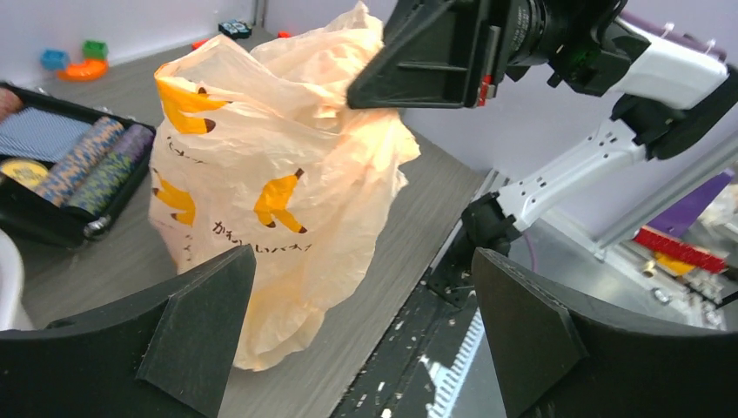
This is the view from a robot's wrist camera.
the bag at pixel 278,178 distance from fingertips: 0.106 m
